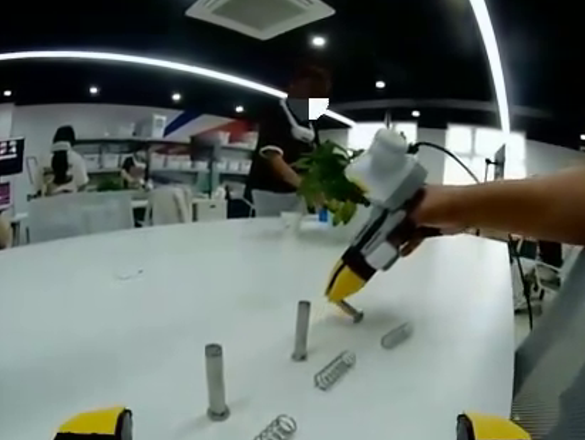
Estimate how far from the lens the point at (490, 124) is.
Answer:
4084 mm.
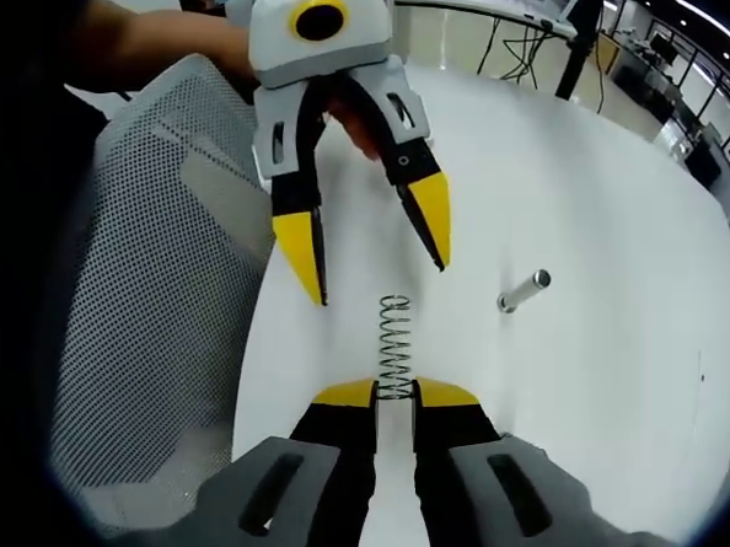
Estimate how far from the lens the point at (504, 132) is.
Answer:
257 mm.
